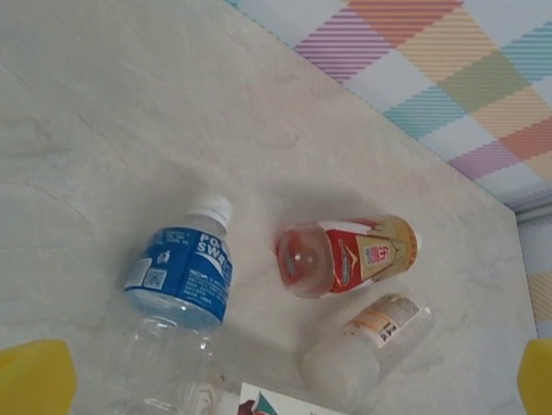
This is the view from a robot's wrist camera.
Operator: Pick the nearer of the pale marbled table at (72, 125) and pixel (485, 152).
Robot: The pale marbled table at (72, 125).
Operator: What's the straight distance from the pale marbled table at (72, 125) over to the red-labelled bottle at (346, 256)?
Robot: Approximately 233 millimetres.
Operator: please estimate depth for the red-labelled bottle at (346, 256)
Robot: Approximately 372 millimetres.
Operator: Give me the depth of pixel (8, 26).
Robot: Approximately 309 millimetres.
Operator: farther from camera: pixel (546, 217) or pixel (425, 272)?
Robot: Pixel (546, 217).
